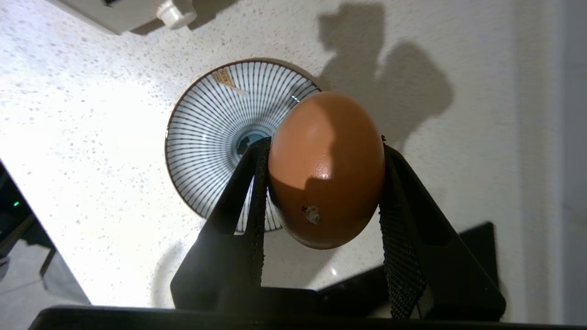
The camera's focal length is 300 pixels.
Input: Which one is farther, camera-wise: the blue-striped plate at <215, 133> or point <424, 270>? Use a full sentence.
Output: Ranking the blue-striped plate at <215, 133> and point <424, 270> by depth, the farther comes out as the blue-striped plate at <215, 133>.
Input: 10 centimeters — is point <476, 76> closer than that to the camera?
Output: no
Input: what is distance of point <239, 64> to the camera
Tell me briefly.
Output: The z-distance from the camera to point <239, 64> is 27.4 centimeters.
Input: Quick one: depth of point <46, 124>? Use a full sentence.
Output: Relative to the camera, point <46, 124> sits at a depth of 27.5 centimeters.
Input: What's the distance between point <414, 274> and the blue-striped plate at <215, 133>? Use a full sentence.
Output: The segment joining point <414, 274> and the blue-striped plate at <215, 133> has a length of 24.3 centimeters.
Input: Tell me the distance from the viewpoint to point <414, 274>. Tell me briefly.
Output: Looking through the camera, point <414, 274> is about 7.9 centimeters away.
